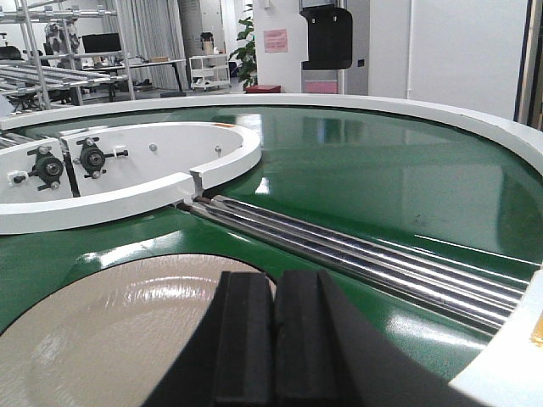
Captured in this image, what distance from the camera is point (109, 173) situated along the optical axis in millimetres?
1107

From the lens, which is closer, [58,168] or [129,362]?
[129,362]

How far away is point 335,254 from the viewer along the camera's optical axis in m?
0.496

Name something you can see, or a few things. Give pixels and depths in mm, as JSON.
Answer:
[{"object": "steel rollers", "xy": [357, 253], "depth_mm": 493}]

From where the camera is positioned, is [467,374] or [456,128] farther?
[456,128]

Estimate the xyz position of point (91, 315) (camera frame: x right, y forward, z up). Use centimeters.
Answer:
(-15.5, 36.7, -10.9)

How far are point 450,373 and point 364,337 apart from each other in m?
0.284

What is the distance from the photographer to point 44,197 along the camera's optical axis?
3.287ft

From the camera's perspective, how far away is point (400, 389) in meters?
0.069

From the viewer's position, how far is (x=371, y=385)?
70 mm

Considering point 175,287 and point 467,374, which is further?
point 175,287

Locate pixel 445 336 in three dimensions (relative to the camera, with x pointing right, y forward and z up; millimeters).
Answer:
(150, 359, -125)

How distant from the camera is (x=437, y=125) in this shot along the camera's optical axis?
3.528 ft

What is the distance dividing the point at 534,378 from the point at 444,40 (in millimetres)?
3076

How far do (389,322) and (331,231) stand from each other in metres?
0.187

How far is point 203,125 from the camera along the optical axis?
3.572 ft

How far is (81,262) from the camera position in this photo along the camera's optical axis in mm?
514

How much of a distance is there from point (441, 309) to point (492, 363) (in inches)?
4.34
